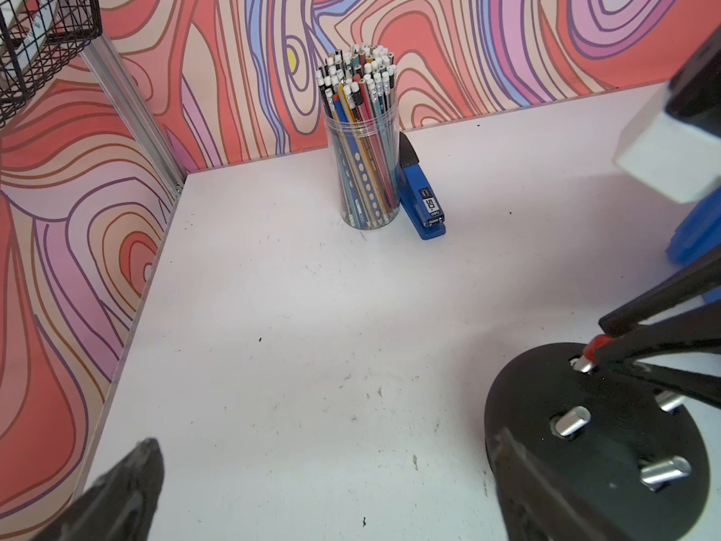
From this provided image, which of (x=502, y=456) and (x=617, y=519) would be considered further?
(x=617, y=519)

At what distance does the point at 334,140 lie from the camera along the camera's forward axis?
0.377 meters

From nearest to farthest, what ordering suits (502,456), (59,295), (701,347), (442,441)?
(502,456) < (701,347) < (442,441) < (59,295)

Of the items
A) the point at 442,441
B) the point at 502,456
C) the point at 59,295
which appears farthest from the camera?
the point at 59,295

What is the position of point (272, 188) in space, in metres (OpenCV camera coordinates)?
(-0.148, -0.128, 0.541)

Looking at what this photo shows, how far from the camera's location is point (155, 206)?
545 millimetres

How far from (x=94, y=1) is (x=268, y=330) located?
0.332 meters

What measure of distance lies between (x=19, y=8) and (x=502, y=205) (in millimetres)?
495

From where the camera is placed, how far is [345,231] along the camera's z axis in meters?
0.471

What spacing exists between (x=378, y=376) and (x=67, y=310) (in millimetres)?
365

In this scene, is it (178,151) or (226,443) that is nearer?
(226,443)

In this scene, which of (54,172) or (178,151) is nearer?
(54,172)

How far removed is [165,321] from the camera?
1.342 feet

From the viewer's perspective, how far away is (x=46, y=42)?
0.240 m

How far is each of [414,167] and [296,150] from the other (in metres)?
0.268

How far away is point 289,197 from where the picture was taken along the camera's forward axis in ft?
1.718

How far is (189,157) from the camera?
59.8cm

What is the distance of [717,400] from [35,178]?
571 mm

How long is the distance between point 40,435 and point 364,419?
0.334 meters

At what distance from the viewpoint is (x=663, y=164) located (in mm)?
127

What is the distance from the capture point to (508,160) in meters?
0.519

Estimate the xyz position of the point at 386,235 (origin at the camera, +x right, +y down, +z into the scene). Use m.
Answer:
(0.032, -0.045, 0.458)

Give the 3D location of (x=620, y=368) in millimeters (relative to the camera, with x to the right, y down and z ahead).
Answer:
(149, 53, 213)
